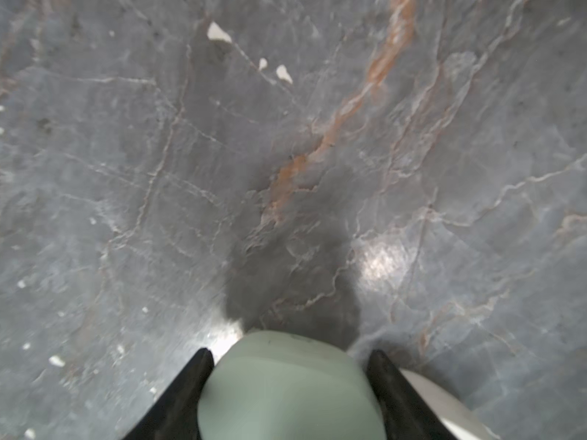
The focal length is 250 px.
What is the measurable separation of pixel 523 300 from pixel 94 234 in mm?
178

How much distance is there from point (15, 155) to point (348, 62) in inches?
5.02

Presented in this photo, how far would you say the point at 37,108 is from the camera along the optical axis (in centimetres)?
8.9

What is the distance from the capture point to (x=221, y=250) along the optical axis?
0.100 meters

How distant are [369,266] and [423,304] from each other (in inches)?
1.11

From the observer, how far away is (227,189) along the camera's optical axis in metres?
0.094

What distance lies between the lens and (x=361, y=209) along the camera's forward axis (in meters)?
0.094

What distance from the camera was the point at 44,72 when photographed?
8.6 cm

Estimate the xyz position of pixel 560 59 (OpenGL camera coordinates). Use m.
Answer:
(0.087, 0.049, -0.082)

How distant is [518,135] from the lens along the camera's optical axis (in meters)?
0.087

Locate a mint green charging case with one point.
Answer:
[285,384]

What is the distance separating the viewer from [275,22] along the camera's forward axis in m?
0.081

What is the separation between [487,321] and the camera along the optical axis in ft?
0.343

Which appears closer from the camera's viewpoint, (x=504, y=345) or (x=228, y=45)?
(x=228, y=45)

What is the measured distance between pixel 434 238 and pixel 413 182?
23 mm

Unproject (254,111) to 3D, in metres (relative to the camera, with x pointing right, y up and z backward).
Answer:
(-0.014, 0.036, -0.087)

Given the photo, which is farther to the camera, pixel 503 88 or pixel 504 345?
pixel 504 345
